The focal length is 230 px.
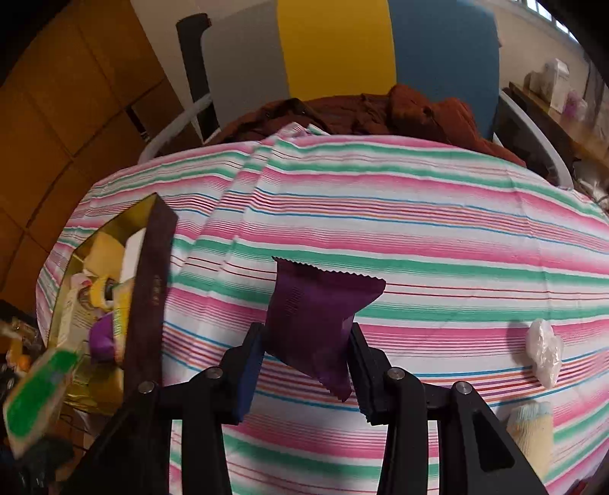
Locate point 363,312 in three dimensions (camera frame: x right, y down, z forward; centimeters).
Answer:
(5.0, 3.8, 19.0)

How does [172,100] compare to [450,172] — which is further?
[172,100]

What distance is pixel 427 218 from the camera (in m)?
0.221

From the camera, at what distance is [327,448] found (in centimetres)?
13.8

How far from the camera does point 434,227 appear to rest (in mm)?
215

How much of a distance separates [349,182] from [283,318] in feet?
0.699

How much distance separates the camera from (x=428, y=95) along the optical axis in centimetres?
52.8

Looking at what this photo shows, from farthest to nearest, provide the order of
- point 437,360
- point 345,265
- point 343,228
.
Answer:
point 343,228
point 345,265
point 437,360

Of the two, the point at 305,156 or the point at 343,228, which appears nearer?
the point at 343,228

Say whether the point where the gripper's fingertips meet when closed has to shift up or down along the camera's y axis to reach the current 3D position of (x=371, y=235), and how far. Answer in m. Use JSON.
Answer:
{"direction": "up", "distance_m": 0.067}

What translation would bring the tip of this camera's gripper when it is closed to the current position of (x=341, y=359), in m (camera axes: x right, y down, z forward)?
(0.016, 0.005, -0.031)

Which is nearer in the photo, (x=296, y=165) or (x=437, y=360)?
(x=437, y=360)

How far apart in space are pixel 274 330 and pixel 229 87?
103.0 centimetres

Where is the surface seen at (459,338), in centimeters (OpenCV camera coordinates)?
(13.3, 6.1, 16.0)

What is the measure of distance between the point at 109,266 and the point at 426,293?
396 millimetres

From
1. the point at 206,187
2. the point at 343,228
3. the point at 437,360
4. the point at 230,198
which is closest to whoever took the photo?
the point at 437,360

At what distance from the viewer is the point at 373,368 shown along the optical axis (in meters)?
0.080

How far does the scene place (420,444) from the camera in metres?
0.044

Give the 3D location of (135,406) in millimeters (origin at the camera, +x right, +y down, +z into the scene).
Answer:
(-55, 46, 52)

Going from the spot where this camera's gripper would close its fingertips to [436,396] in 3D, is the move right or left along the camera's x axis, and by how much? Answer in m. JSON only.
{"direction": "right", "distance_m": 0.047}

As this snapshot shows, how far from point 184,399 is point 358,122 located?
64.7cm

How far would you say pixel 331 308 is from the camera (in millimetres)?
96

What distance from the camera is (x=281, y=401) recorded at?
6.46 inches

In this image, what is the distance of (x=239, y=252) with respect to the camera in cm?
23.8

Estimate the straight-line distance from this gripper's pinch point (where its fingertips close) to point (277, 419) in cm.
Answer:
9.1

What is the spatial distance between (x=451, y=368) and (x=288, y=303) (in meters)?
0.151

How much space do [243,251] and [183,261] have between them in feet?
0.292
